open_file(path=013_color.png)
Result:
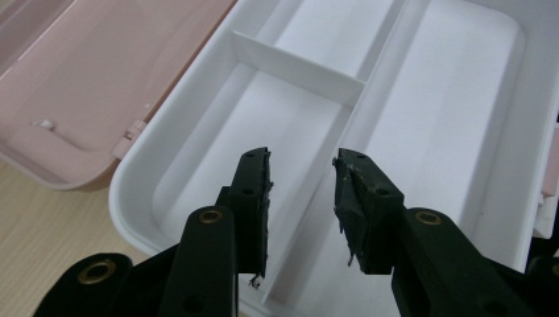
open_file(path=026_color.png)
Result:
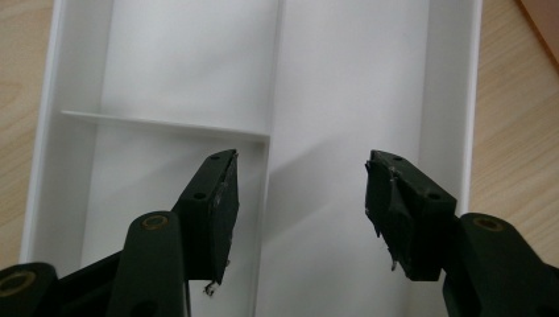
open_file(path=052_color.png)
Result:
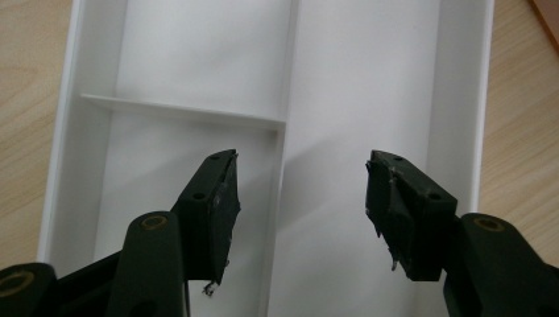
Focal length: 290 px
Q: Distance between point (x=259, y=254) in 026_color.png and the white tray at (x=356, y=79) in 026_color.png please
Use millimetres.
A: 97 millimeters
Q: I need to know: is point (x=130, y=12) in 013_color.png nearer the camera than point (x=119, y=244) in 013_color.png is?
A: No
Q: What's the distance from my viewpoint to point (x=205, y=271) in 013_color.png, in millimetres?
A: 55 millimeters
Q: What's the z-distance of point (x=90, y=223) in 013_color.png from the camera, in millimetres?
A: 244 millimeters
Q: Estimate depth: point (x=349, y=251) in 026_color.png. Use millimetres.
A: 141 millimeters
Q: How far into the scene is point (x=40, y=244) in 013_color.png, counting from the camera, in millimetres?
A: 238 millimeters
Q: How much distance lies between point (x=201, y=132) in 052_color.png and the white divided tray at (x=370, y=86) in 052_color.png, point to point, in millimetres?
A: 87 millimeters
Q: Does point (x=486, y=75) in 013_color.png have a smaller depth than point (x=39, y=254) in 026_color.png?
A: No
